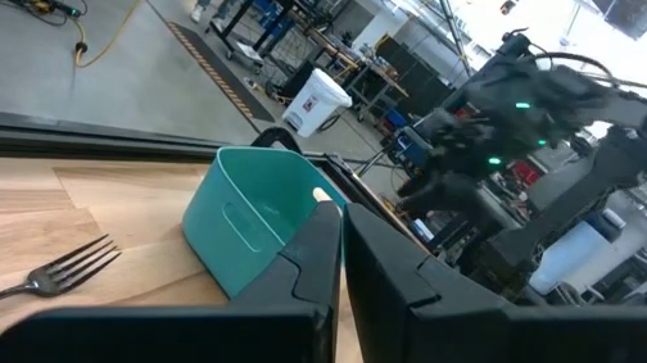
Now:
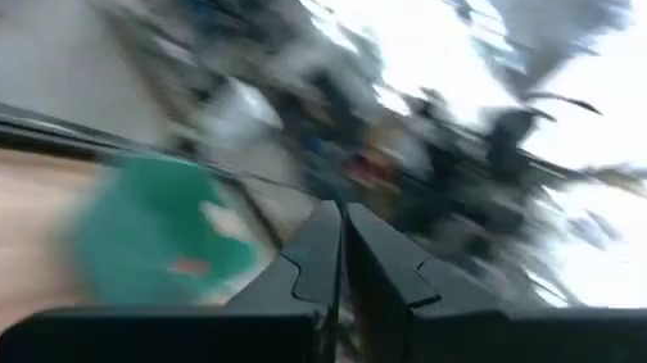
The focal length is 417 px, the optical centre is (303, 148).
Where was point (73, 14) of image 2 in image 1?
[154, 35]
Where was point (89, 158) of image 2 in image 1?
[192, 158]
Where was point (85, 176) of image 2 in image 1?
[192, 175]
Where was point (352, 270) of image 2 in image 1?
on the gripper
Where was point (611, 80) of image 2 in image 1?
out of view
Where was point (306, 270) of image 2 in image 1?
on the gripper
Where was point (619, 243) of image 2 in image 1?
out of view
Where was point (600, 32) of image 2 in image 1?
out of view
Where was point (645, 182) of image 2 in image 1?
out of view
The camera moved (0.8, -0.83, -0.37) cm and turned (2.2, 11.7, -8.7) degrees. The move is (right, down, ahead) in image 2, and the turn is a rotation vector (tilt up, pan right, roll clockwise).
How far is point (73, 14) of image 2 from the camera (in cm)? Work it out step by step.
Match in image 1: (154, 35)
Lens distortion: small
Without the rotation = (154, 35) rotated by (-2.2, -11.7, 8.7) degrees = (72, 12)
Parallax in y = 12 − 14 = -2 px, too small to triangulate
Depth ≈ 333.8 cm
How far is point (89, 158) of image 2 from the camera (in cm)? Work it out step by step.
Match in image 1: (192, 158)
Lens distortion: small
Without the rotation = (192, 158) rotated by (-2.2, -11.7, 8.7) degrees = (93, 150)
Parallax in y = 150 − 158 = -8 px, too small to triangulate
Depth ≈ 45.3 cm
